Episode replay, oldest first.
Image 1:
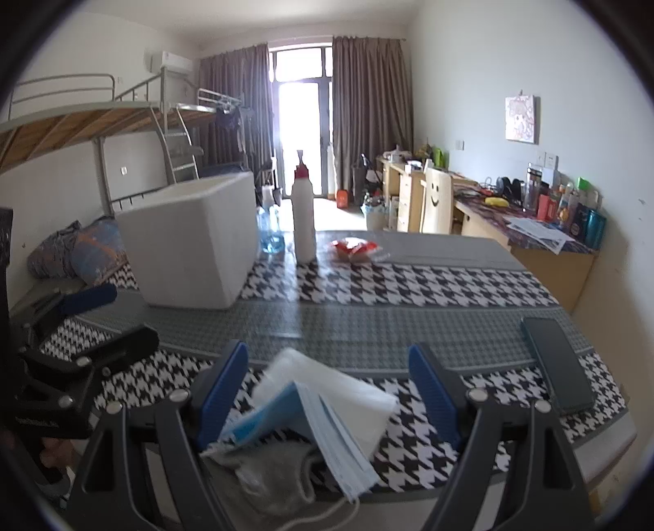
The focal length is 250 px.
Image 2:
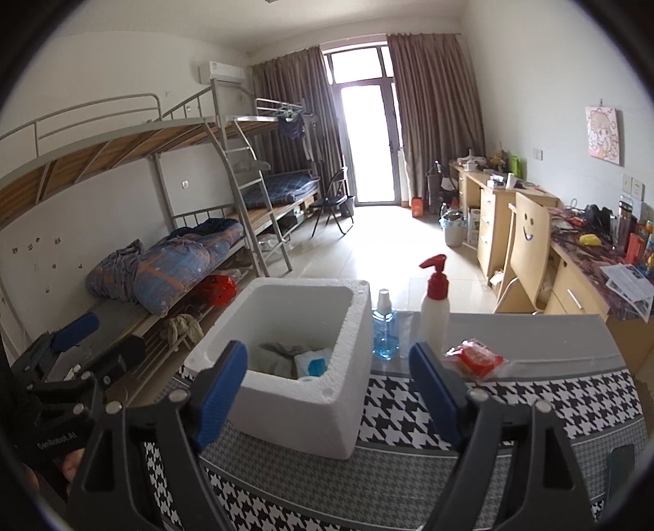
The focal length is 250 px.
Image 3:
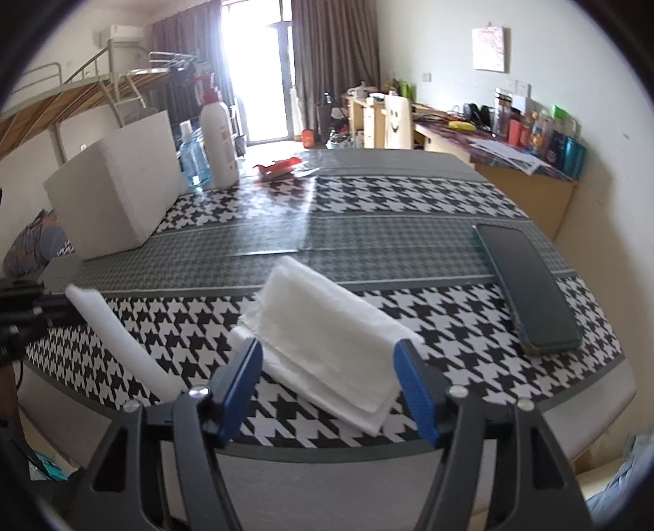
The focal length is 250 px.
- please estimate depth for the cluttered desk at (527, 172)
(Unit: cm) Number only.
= 46.4
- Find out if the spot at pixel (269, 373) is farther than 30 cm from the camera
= no
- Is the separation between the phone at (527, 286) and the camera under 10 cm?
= no
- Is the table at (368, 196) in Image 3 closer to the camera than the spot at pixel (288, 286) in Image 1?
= yes
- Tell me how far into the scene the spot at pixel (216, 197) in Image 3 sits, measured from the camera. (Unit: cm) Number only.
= 34.1
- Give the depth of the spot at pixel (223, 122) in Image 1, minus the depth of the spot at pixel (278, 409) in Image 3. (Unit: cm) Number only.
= 219.3
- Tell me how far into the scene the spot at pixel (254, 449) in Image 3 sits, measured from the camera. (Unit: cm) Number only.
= 11.2
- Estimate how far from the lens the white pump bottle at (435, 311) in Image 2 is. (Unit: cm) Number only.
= 27.8
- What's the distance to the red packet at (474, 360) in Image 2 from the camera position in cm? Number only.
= 32.2
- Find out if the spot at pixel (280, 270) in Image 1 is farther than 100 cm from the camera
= no
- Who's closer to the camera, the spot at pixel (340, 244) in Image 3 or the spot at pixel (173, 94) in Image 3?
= spot at pixel (340, 244) in Image 3
